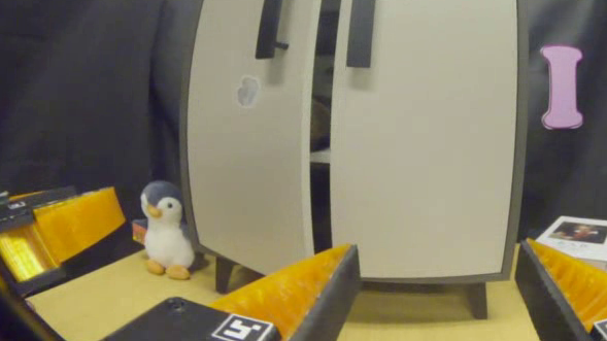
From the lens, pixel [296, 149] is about 0.370 meters away.
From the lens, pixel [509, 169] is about 0.387 meters away.
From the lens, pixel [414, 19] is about 0.378 meters away.
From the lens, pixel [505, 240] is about 0.408 meters away.
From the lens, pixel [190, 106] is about 0.537 meters away.
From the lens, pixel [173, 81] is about 1.177 meters away.
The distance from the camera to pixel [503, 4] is 0.340 meters.
